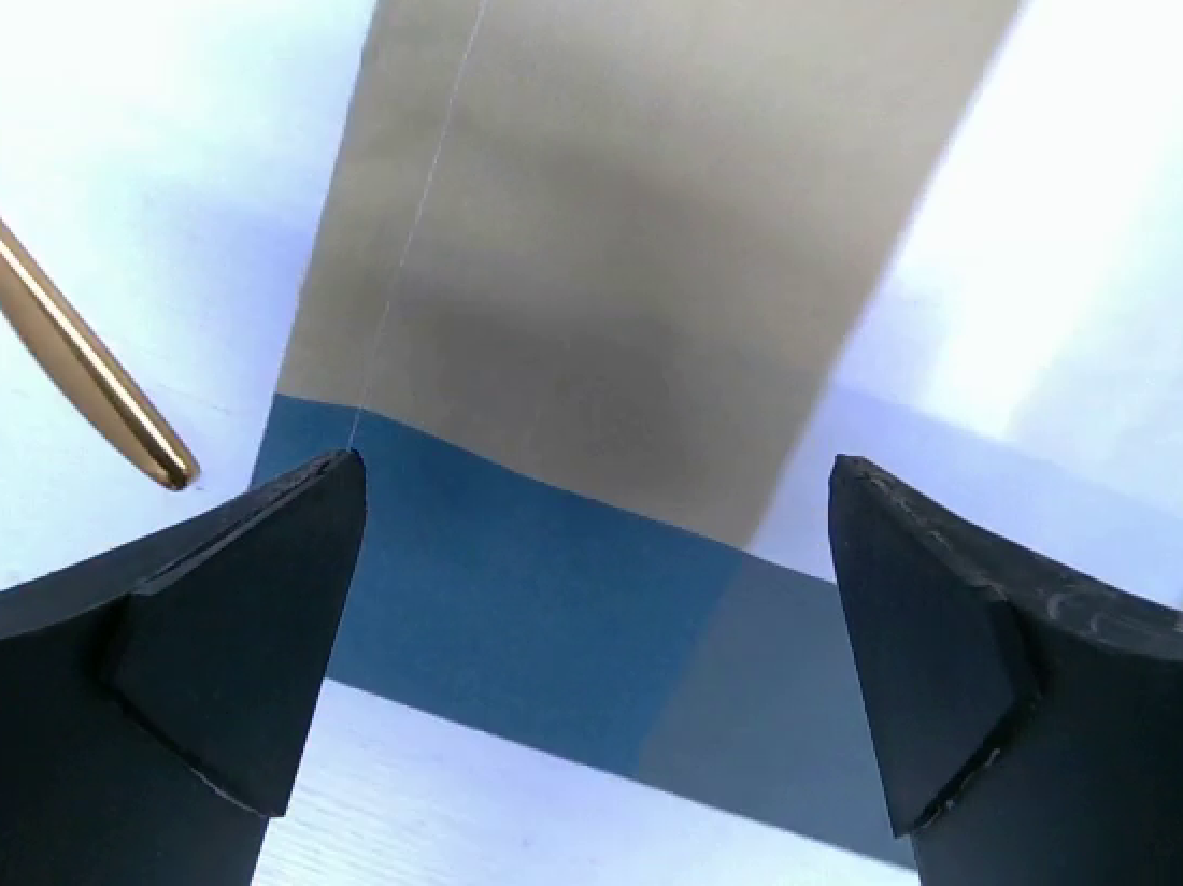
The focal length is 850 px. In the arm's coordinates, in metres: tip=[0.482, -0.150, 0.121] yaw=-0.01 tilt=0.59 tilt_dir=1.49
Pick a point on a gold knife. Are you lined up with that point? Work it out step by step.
Gold knife: pixel (48, 325)
Going straight down, the gripper lands at: (592, 338)
Error right in the image ≈ -0.159 m
Error up in the image ≈ 0.003 m
Image right, in the arm's axes = (cos(yaw), sin(yaw)) = (cos(-0.01), sin(-0.01)) = (1.000, -0.010)
Image up, in the arm's axes = (-sin(yaw), cos(yaw)) = (0.010, 1.000)
Move = error right · image right + error up · image up = -0.159 · (1.000, -0.010) + 0.003 · (0.010, 1.000) = (-0.159, 0.005) m
Target = tip + move = (0.482, -0.150) + (-0.159, 0.005) = (0.323, -0.145) m
Length of the move = √((-0.159)² + 0.005²) = 0.159 m
Lined up (within 0.02 m)? 0.159 ≥ 0.02, so no
